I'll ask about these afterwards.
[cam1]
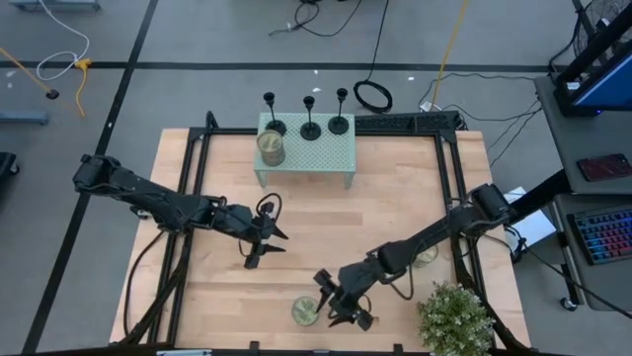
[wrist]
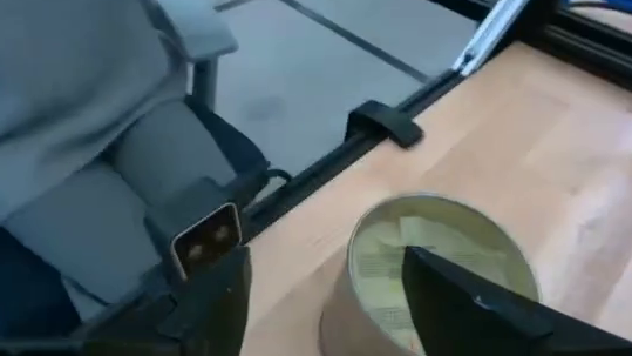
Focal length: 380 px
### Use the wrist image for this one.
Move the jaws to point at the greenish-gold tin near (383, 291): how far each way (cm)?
right: 2.6 cm, down: 2.9 cm

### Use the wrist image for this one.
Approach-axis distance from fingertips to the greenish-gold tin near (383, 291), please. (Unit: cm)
2.8 cm

